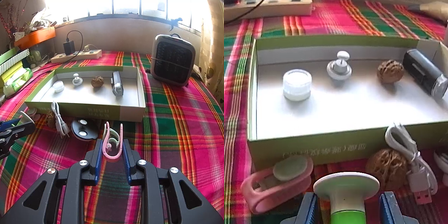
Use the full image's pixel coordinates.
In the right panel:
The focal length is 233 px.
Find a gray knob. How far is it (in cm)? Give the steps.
Location: (339, 68)
Edge pixels: (326, 68), (349, 64)
Apparent size = √((349 - 326)² + (68 - 64)²) = 23 px
Physical size ≈ 2.4 cm
Depth = focal length × physical size / apparent size = 233 × 2.4 / 23 = 24.3 cm
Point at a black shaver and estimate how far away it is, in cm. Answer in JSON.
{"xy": [425, 74], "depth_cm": 24.0}
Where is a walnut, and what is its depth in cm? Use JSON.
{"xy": [388, 168], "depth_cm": 14.4}
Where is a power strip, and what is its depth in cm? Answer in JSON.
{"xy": [244, 6], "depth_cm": 32.6}
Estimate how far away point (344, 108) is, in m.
0.213
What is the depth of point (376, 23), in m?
0.388
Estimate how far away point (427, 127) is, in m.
0.168
